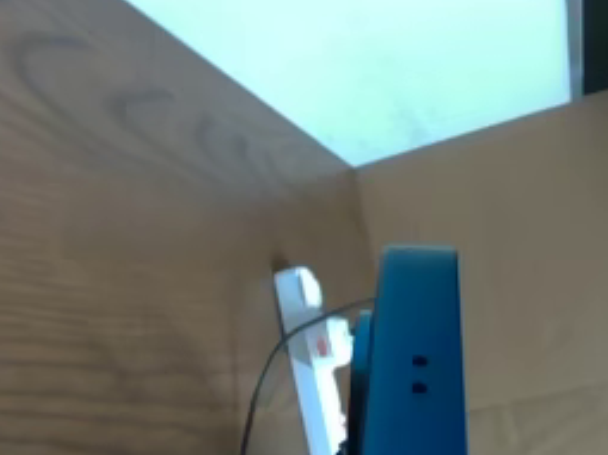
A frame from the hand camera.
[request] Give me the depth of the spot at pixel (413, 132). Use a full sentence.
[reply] The spot at pixel (413, 132) sits 1.139 m from the camera.
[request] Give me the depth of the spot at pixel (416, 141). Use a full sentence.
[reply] The spot at pixel (416, 141) sits 1.179 m from the camera.
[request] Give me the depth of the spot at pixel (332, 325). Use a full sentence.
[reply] The spot at pixel (332, 325) sits 0.764 m from the camera.
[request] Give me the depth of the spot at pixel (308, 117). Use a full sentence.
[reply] The spot at pixel (308, 117) sits 1.001 m from the camera.
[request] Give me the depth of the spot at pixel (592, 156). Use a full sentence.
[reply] The spot at pixel (592, 156) sits 1.087 m from the camera.
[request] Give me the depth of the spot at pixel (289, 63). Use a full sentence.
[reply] The spot at pixel (289, 63) sits 0.836 m from the camera.
